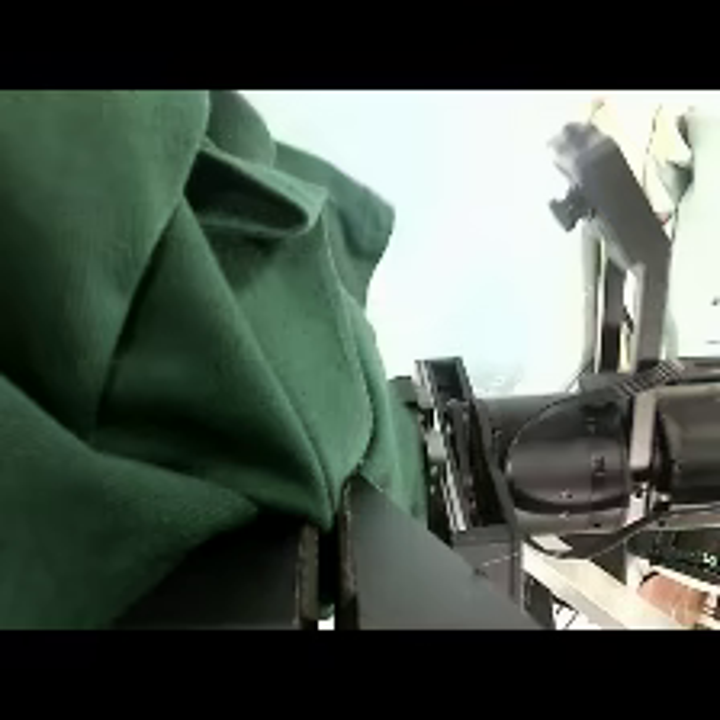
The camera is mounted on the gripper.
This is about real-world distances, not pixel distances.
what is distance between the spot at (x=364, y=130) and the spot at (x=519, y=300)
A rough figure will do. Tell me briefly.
About 8 in, straight-line.
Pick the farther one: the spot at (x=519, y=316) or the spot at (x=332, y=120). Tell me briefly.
It's the spot at (x=519, y=316).
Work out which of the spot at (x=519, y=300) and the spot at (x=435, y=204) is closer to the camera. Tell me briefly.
Going with the spot at (x=435, y=204).
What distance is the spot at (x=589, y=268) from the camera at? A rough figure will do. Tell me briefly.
Roughly 24 in from the viewpoint.
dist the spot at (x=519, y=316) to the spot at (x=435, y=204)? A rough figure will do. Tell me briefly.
Roughly 6 in in a straight line.
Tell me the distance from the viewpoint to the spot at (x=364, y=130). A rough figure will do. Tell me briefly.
Approximately 14 in.
